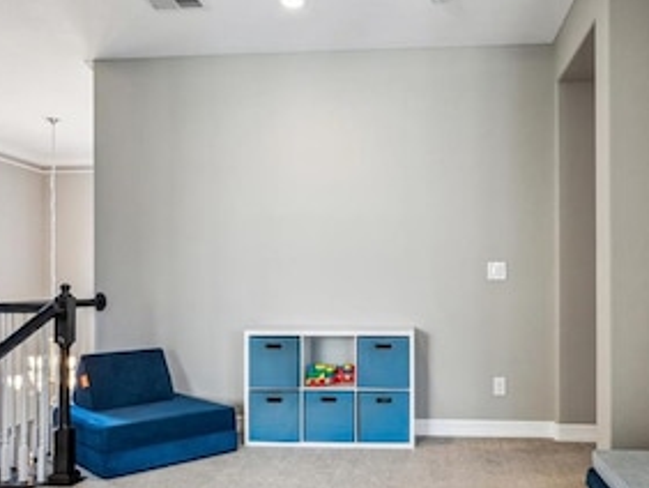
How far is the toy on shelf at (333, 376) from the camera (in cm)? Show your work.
Edge pixels: (305, 375), (355, 375)
Actual size ≈ 33.9 cm
Size in pixels = 355 - 305 = 50 px
Focal length ≈ 610 px
Distance = focal length × actual size / size in pixels = 610 × 33.9 / 50 = 413.6 cm
